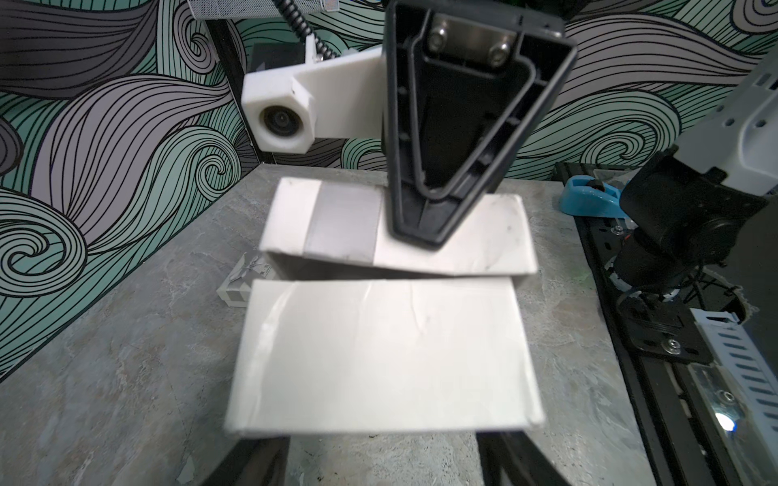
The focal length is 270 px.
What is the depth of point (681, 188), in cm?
25.5
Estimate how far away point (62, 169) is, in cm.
41.5
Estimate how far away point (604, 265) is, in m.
0.365
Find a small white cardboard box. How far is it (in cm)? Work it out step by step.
Location: (360, 357)
Opposite edges: (237, 358), (529, 355)
Apparent span = √((529 − 237)² + (358 − 355)²) = 292 px
Actual span ≈ 6.7 cm
Distance = focal length × actual span / apparent span = 270 × 6.7 / 292 = 6.2 cm
